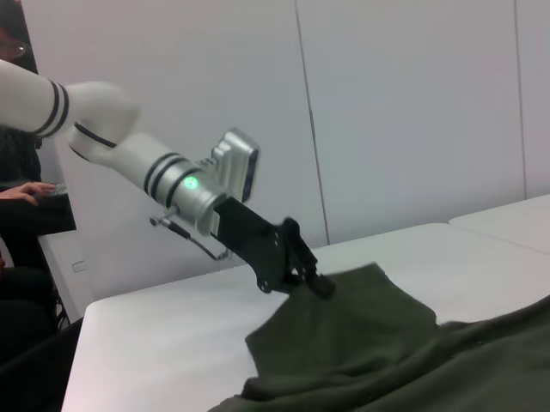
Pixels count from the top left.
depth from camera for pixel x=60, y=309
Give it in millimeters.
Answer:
1717 millimeters
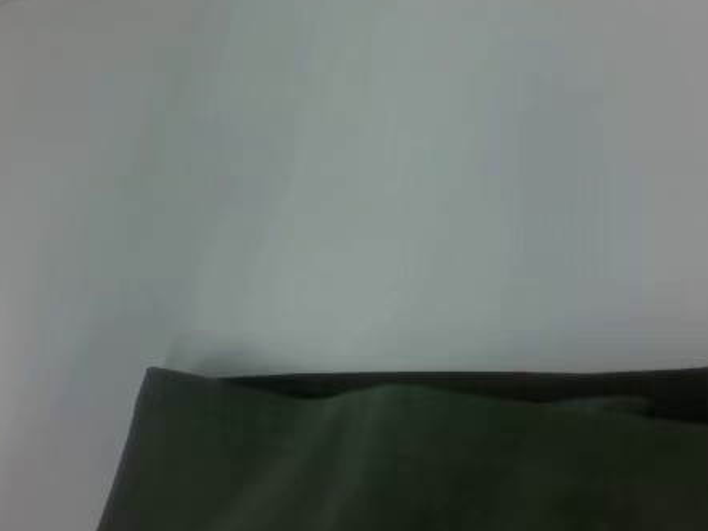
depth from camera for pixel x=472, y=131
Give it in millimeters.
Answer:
374 millimeters
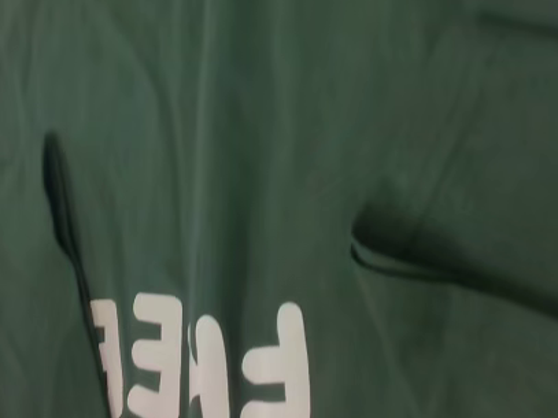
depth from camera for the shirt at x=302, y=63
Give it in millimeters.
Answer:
296 millimeters
